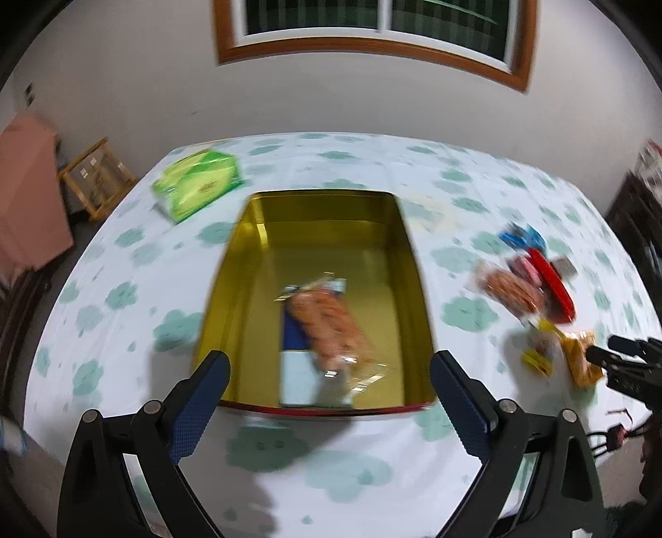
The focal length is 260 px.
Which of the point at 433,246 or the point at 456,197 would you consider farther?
the point at 456,197

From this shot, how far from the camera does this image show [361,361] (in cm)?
17.9

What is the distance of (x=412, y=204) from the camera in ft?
1.150

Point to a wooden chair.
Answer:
(95, 178)

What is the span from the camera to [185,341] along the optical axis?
21.9 cm

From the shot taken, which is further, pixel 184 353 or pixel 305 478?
pixel 184 353

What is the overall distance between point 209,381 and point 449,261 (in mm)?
281

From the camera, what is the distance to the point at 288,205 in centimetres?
29.6

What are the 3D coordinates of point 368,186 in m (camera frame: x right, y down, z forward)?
(0.061, -0.148, 0.378)

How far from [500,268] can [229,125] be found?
4.271 feet

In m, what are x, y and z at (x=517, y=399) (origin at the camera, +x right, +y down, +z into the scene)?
(0.180, 0.114, 0.177)

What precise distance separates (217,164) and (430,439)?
43.4 centimetres

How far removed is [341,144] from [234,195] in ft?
0.863

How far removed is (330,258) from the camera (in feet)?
0.926

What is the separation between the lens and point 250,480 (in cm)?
14.6

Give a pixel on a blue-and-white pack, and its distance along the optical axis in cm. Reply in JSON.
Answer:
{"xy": [295, 373], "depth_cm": 18.5}

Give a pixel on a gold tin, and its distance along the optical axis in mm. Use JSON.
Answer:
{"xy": [248, 265], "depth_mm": 272}

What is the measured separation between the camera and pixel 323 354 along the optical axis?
18.0cm

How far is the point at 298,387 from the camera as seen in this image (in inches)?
7.01

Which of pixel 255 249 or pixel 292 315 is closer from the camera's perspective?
pixel 292 315

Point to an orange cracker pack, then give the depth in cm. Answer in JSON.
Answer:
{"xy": [331, 327], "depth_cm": 19.2}

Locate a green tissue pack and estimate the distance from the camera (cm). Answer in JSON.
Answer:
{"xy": [197, 182], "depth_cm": 32.3}
